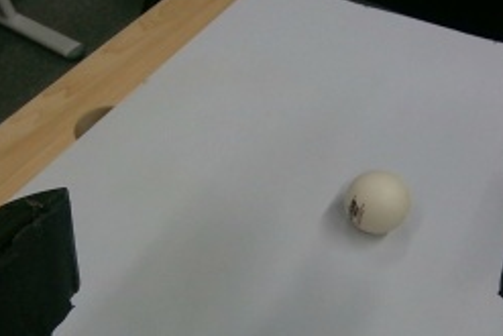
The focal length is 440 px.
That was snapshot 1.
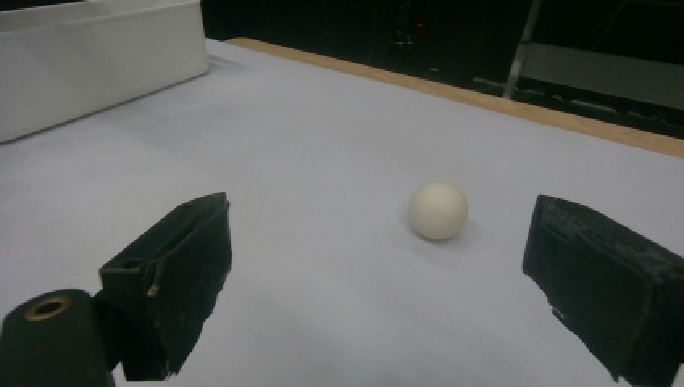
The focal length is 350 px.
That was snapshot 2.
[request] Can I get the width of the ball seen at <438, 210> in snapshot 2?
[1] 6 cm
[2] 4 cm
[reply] [2]
